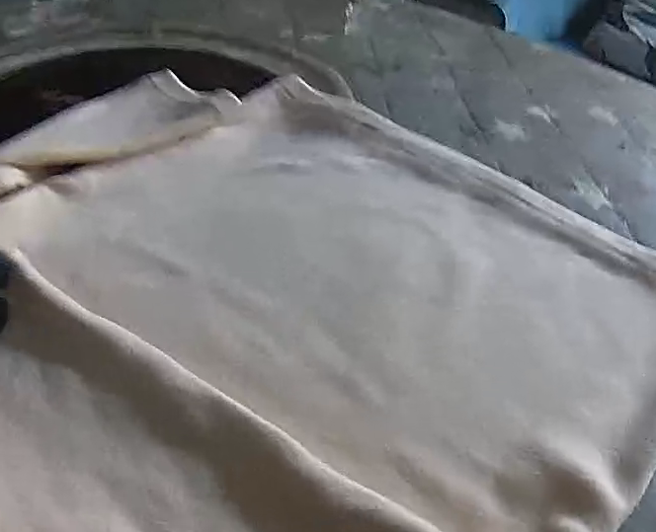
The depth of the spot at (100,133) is 37.5 centimeters.
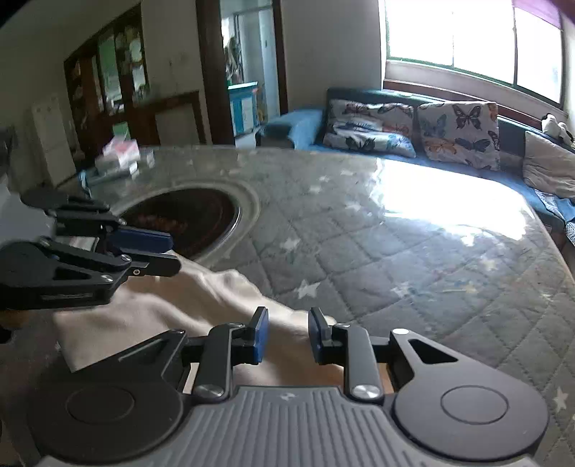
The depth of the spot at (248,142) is 298.1 centimeters.
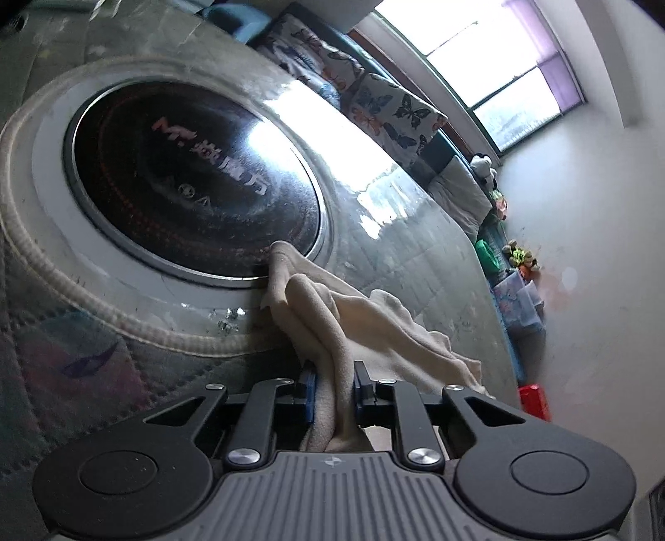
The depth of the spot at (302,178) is 28.7 centimeters.
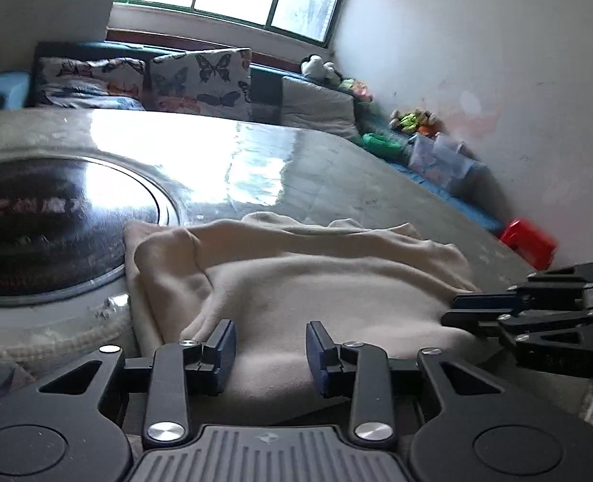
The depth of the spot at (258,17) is 262.8 centimeters.
